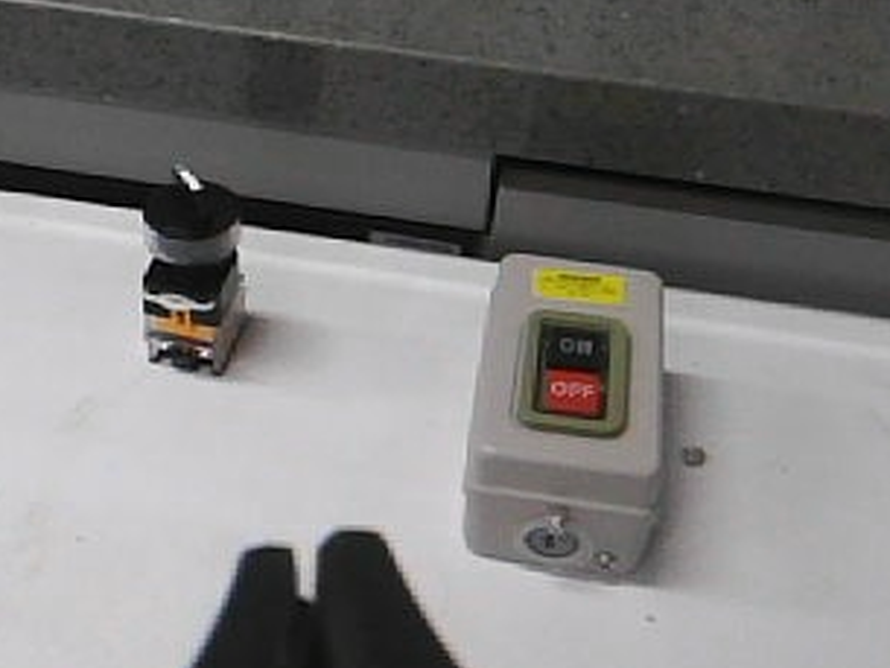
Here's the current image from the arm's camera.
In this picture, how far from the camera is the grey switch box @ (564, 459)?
42.9 cm

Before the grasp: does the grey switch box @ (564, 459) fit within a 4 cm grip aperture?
no

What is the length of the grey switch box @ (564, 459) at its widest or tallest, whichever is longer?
10.7 cm

